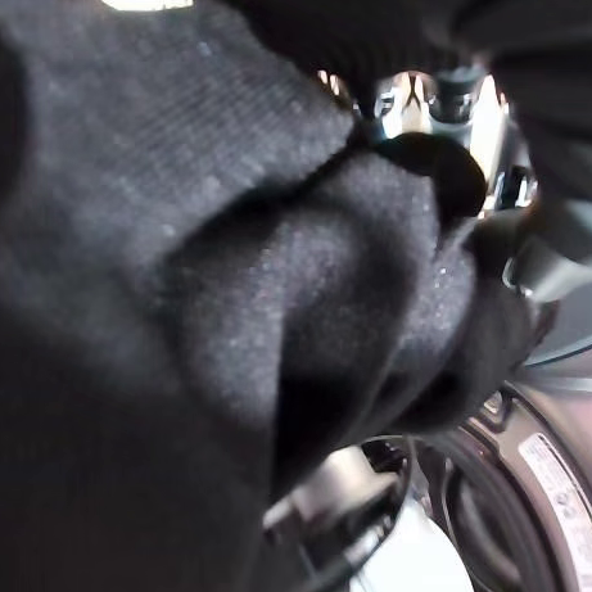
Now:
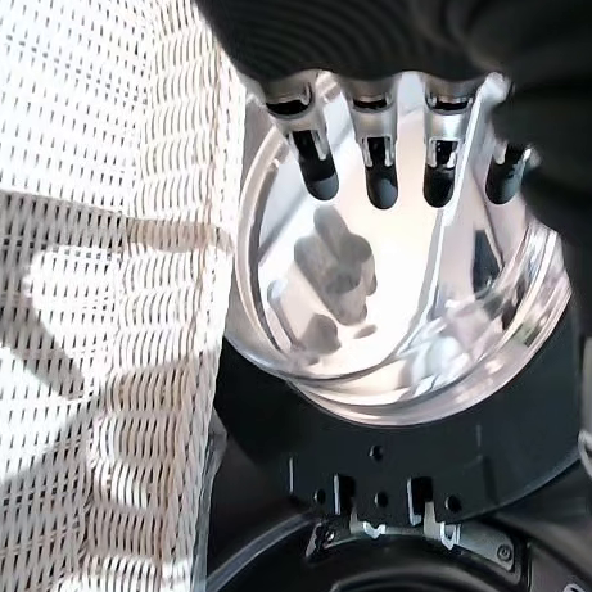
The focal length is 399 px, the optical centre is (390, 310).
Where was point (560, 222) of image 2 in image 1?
on the gripper
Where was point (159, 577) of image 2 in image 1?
hidden
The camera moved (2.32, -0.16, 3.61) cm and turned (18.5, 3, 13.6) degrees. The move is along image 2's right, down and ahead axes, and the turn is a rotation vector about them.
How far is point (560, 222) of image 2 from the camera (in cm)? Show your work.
Same point in image 1: it moves with the camera, so can't triangulate
Depth ≈ 6.2 cm
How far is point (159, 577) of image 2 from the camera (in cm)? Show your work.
Same point in image 1: hidden, so can't triangulate
Depth ≈ 21.0 cm
